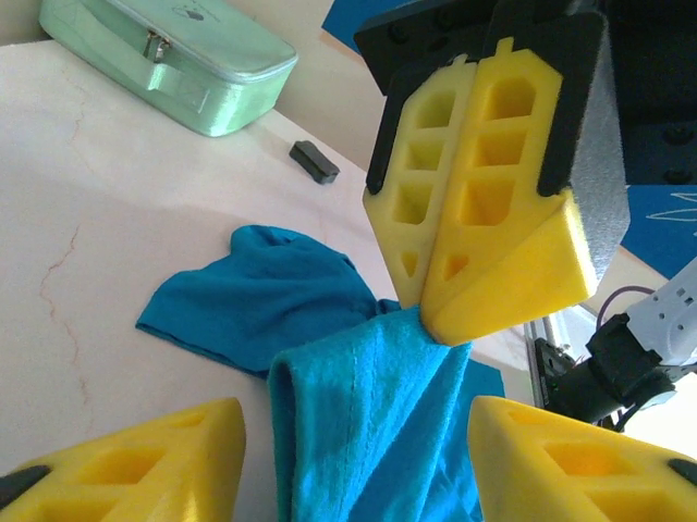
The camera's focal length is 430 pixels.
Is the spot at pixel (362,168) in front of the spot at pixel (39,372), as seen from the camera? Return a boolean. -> False
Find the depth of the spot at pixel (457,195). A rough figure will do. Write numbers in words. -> Nine centimetres
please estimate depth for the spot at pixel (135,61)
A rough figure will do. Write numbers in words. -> Forty-six centimetres
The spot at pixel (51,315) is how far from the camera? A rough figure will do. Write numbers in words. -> Twenty-eight centimetres
